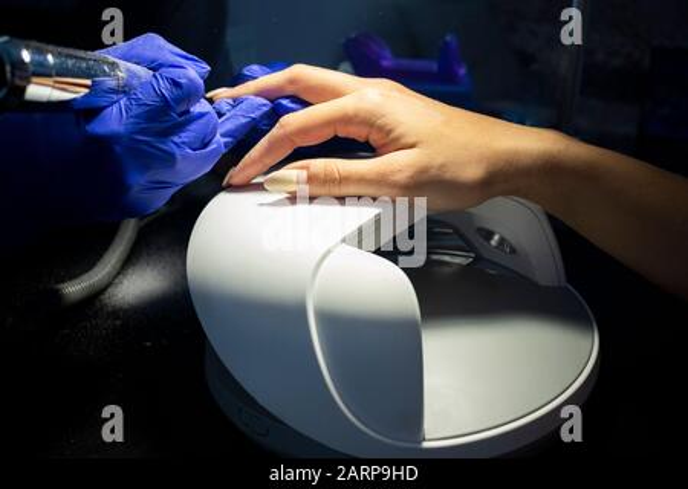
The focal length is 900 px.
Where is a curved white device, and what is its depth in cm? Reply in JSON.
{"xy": [386, 330], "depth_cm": 42.4}
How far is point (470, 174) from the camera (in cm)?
49.8
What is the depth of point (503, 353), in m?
0.496
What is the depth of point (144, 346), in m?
0.551
